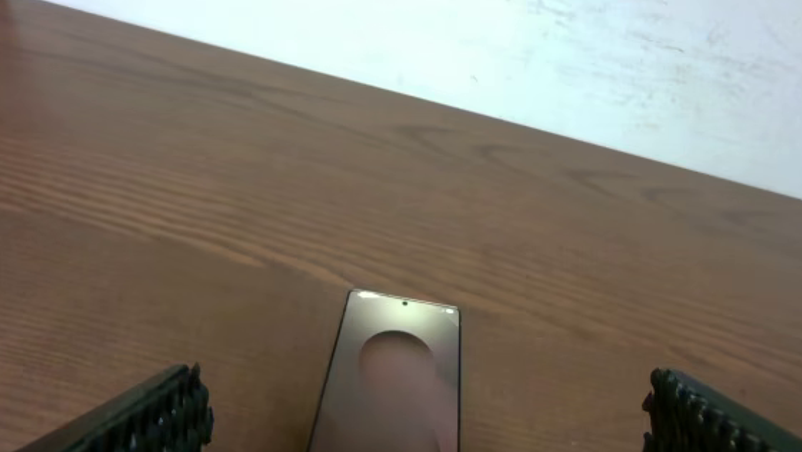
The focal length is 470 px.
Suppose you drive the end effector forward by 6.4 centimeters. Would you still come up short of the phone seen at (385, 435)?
Yes.

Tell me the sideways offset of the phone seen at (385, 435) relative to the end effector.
2.8 centimeters to the left.

